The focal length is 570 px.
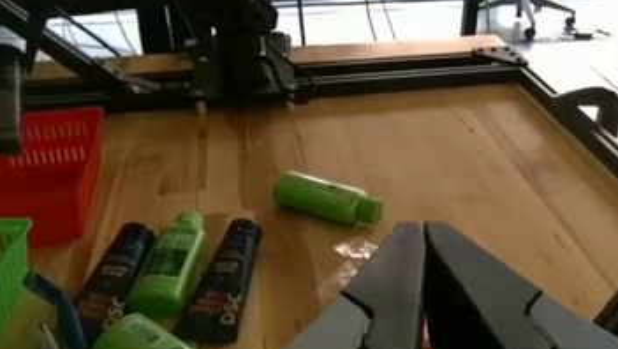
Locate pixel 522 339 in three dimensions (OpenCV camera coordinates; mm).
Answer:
(23, 18, 61)

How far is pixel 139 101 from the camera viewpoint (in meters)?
0.701

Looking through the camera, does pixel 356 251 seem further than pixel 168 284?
Yes

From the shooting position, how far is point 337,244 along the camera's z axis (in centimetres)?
48.5

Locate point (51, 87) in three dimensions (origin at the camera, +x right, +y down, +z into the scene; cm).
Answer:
(-30.7, -10.6, 72.2)

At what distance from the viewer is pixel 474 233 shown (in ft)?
1.600

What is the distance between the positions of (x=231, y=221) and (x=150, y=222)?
0.087 m

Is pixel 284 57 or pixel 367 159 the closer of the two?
pixel 367 159

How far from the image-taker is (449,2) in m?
3.617

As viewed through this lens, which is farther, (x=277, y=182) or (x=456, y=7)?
(x=456, y=7)

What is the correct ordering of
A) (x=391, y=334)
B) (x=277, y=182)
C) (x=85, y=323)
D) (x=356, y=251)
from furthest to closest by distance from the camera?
(x=277, y=182) > (x=356, y=251) > (x=85, y=323) > (x=391, y=334)

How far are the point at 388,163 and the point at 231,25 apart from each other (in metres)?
0.256

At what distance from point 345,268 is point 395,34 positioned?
289.4cm

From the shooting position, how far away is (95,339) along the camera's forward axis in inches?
15.75

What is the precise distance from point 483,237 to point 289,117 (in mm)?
288

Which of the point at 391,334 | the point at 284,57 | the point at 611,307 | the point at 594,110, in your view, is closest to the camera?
the point at 391,334

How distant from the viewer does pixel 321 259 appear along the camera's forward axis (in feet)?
1.540

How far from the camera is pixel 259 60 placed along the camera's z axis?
70.5 cm

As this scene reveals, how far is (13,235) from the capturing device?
1.441ft

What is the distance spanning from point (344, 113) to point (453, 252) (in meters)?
0.605

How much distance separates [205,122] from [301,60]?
18.1 cm

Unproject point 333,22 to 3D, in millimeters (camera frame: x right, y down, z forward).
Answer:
(152, -910, 3375)

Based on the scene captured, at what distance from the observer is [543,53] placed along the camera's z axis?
308.4 cm
